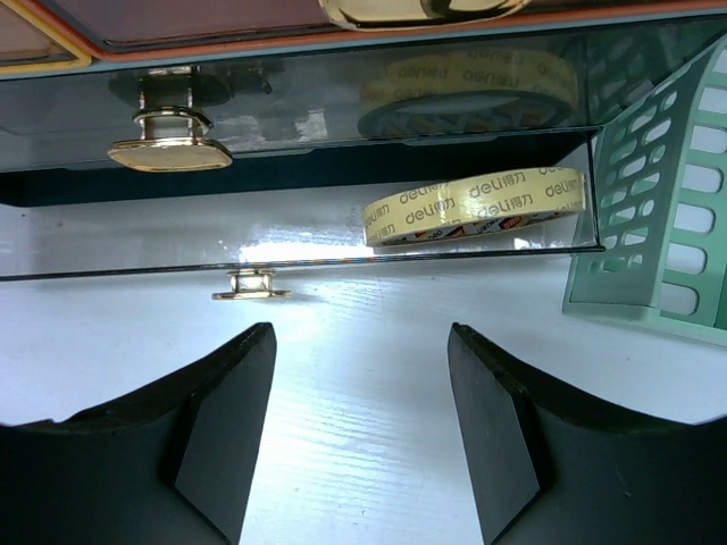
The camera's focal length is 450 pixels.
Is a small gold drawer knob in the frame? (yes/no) Yes.
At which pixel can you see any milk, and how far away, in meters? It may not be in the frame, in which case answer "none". none
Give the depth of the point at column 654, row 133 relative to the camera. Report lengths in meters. About 0.211 m.
